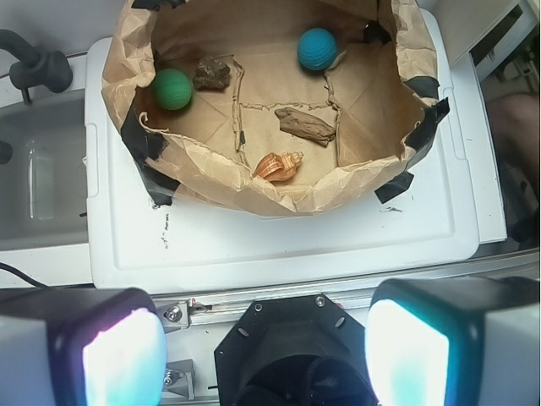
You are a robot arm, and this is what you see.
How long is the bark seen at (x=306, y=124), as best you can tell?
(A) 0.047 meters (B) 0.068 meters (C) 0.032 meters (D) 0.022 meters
(B) 0.068 meters
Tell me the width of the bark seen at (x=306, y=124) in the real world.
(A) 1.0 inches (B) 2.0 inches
(A) 1.0 inches
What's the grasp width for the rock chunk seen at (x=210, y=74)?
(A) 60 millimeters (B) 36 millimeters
(B) 36 millimeters
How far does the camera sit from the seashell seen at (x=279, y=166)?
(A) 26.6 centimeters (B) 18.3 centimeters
(A) 26.6 centimeters
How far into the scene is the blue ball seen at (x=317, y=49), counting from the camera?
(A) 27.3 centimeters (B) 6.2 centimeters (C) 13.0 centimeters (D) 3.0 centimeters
(A) 27.3 centimeters
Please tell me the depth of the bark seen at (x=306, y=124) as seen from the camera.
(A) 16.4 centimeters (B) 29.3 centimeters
(B) 29.3 centimeters
